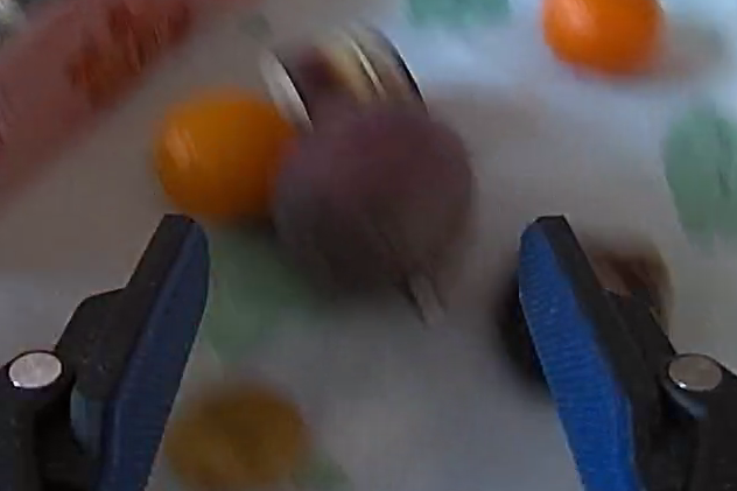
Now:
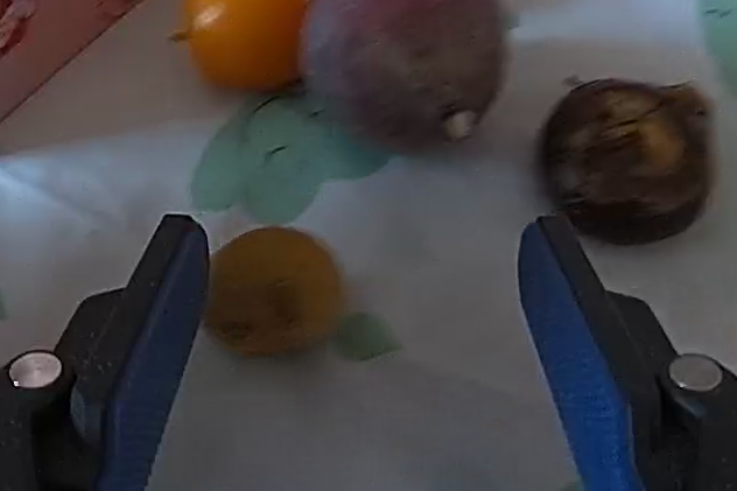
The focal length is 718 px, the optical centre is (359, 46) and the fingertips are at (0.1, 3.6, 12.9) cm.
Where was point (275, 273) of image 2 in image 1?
[242, 418]
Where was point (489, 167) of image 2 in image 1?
[449, 326]
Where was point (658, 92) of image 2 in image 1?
[616, 256]
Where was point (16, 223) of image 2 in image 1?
out of view
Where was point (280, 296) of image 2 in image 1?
[246, 442]
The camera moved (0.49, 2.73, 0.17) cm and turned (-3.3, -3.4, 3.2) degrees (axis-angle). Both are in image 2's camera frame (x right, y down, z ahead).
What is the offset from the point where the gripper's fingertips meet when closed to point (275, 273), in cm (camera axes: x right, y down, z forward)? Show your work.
Same point in image 1: (242, 418)
Lens distortion: too large to triangulate
Estimated depth: about 13.5 cm
Right of the camera = (x - centre x) * depth / focal length = (275 - 359) * 13.5 / 718 = -1.6 cm
Down from the camera = (y - centre y) * depth / focal length = (273 - 46) * 13.5 / 718 = 4.3 cm
From the fingertips = (right, down, depth) - fingertips = (-1.6, 4.3, 13.5) - (0.1, 3.6, 12.9) = (-1.7, 0.7, 0.6) cm
Between the fingers? yes
